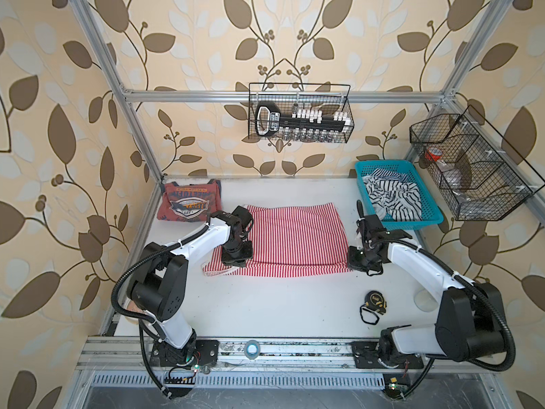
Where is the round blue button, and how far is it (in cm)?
(252, 348), 76.9 cm
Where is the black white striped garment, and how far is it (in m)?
(391, 194), 1.090 m
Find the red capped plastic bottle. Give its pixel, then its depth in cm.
(434, 153), 89.6 cm
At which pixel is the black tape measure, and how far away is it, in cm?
(374, 300), 83.0 cm
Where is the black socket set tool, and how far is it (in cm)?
(305, 124), 84.7 cm
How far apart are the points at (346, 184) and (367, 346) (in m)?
0.698
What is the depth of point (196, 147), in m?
1.130
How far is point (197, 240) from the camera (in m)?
0.551
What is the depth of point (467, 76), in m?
0.855
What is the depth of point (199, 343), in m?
0.767
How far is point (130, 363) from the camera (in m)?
0.743
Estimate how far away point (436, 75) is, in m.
0.890
